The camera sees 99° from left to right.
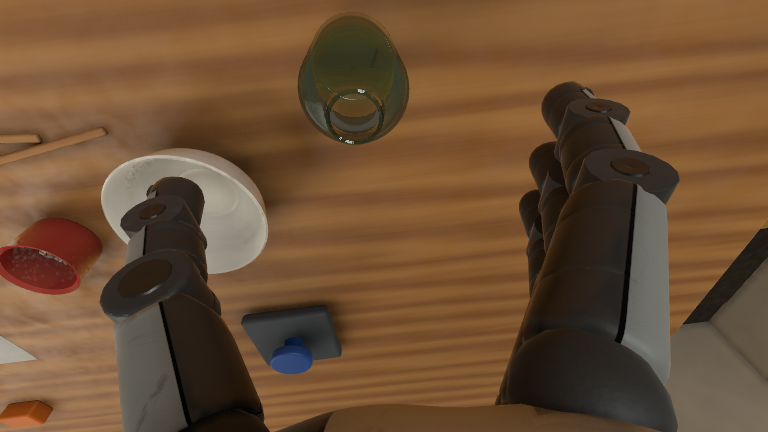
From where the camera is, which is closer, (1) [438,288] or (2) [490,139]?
(2) [490,139]

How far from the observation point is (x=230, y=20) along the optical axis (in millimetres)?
257

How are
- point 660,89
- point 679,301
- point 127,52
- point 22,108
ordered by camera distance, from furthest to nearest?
point 679,301 → point 660,89 → point 22,108 → point 127,52

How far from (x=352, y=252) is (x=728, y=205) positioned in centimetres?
48.5

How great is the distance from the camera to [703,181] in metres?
0.394

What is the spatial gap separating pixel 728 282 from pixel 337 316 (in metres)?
2.357

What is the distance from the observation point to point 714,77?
1.033 ft

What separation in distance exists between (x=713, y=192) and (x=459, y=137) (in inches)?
13.43

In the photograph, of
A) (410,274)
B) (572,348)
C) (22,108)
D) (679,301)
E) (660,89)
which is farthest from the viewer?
(679,301)

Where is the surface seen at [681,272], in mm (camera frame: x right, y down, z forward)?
(453, 86, 502)

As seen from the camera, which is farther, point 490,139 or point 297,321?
point 297,321

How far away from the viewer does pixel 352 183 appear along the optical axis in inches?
14.08

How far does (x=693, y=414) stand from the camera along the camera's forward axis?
168.6 cm

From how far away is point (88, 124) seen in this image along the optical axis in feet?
0.976

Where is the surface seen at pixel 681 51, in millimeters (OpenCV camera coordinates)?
(269, -148, 298)

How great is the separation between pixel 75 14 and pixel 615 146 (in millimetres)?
358

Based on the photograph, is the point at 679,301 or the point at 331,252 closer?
the point at 331,252

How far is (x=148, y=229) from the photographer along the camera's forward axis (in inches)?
4.00

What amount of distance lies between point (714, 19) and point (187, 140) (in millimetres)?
482

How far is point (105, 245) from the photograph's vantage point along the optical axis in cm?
38.4

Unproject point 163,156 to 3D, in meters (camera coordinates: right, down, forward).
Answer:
(-0.176, -0.047, 0.263)

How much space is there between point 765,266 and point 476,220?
2.283 m

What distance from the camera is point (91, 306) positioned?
1.469ft
